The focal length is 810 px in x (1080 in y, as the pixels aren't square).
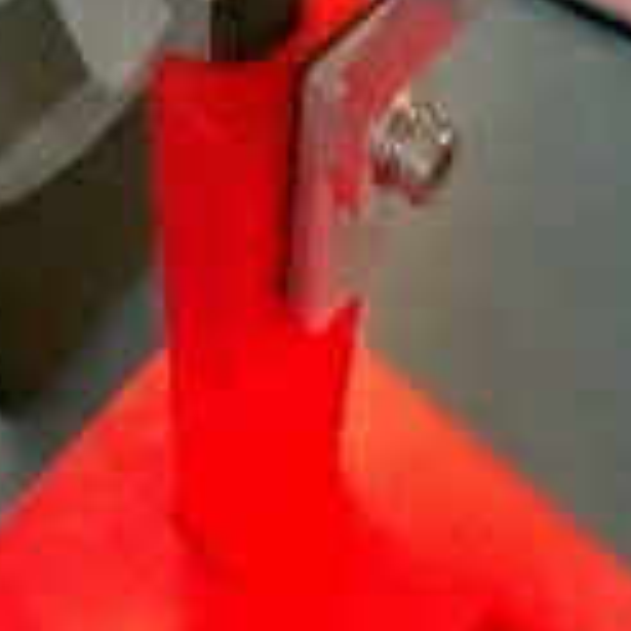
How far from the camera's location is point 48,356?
279mm

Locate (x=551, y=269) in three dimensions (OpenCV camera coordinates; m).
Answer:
(0.090, -0.013, 0.321)

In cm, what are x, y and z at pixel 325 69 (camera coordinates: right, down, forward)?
(0.1, -2.7, 12.0)

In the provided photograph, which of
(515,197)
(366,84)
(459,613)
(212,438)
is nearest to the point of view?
(366,84)

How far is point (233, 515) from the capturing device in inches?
6.78

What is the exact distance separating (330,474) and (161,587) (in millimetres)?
46

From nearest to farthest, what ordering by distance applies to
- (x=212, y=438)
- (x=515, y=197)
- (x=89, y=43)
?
(x=212, y=438)
(x=515, y=197)
(x=89, y=43)

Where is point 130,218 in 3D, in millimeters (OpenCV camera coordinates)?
(-68, -27, 294)

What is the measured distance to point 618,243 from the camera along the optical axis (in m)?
0.329

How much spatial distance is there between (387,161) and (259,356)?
0.041 metres

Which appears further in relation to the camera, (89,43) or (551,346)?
(89,43)

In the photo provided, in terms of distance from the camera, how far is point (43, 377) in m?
0.281

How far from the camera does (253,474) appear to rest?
16.7 centimetres

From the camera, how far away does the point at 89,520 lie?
195 millimetres

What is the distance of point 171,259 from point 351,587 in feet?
0.268

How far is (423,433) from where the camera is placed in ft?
0.712

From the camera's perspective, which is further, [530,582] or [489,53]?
[489,53]

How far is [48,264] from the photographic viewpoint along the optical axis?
0.264m

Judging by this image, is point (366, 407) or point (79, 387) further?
point (79, 387)

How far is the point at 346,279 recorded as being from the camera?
5.44 inches

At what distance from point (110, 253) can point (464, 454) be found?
145mm

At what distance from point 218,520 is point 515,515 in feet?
0.254
